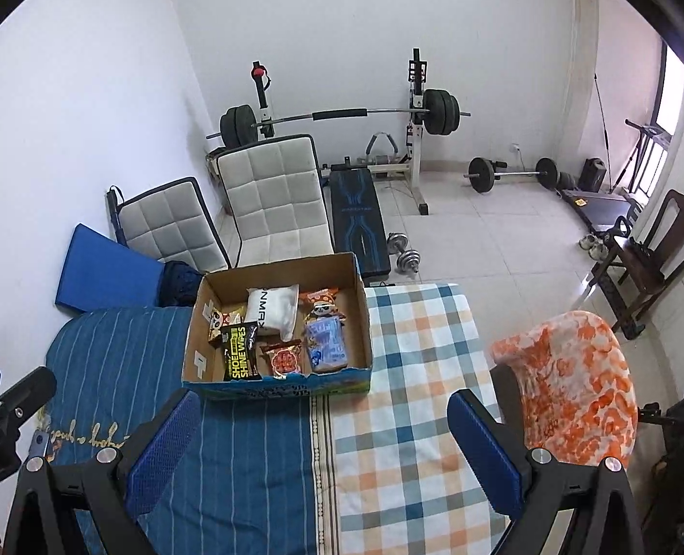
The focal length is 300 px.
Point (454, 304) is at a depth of sixty-four centimetres.
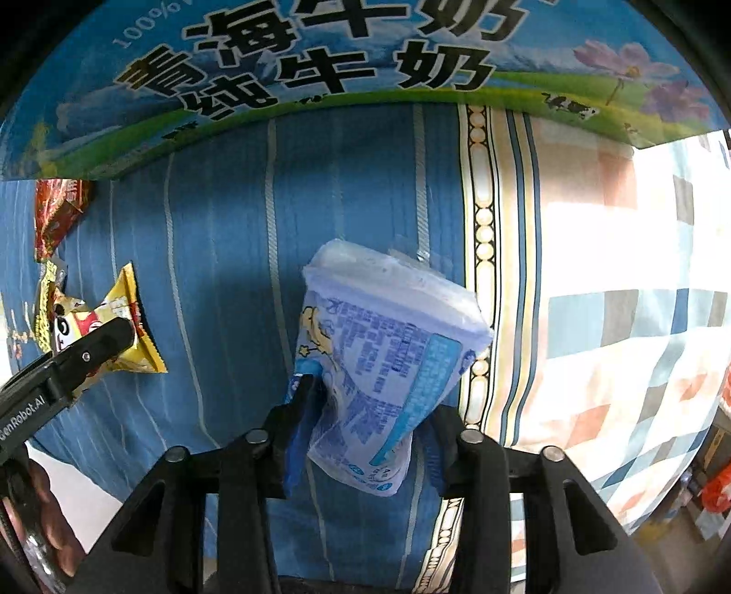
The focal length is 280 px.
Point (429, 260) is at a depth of ten centimetres.
